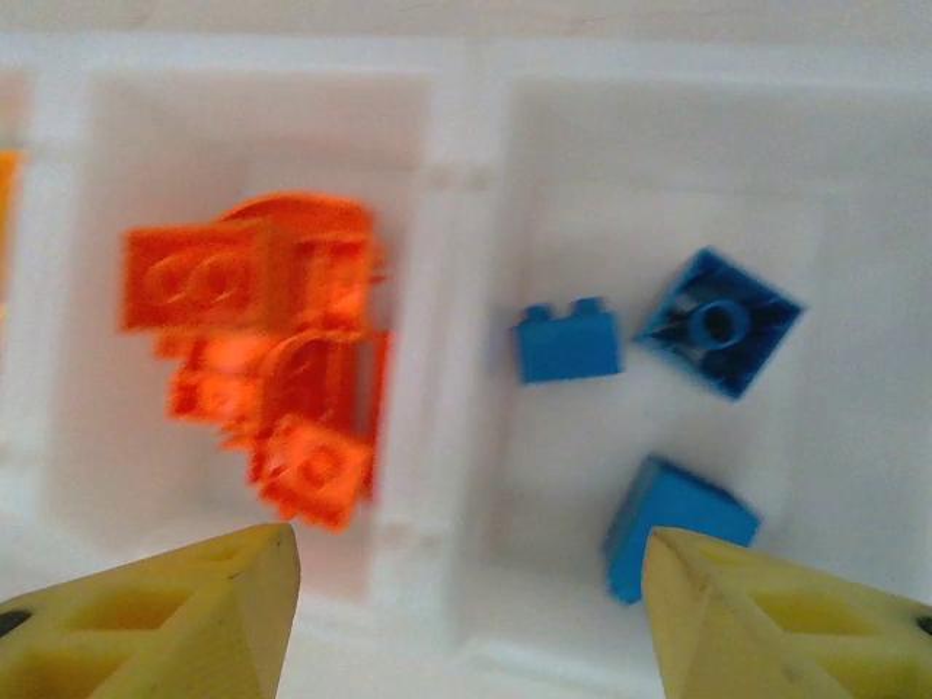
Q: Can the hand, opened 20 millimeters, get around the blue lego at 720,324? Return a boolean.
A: false
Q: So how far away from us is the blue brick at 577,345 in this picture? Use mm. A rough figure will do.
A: It's roughly 176 millimeters from the lens.
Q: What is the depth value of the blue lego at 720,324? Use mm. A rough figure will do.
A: Close to 160 millimeters.
